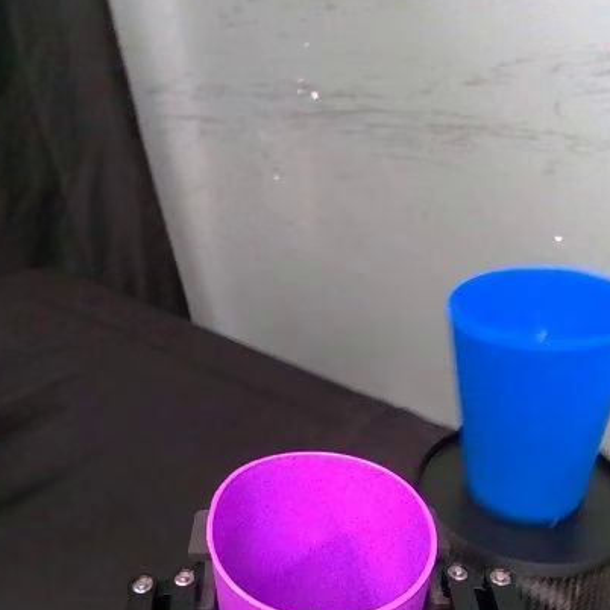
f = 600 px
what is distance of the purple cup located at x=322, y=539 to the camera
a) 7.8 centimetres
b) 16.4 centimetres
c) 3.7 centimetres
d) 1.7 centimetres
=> b
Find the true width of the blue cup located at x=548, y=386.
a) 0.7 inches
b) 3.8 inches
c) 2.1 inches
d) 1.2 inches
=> c
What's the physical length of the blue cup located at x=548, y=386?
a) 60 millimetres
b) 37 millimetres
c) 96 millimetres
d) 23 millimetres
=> c
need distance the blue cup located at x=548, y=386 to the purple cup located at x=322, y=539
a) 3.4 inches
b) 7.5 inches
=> a
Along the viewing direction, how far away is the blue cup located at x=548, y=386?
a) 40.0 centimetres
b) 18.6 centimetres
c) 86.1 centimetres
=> b
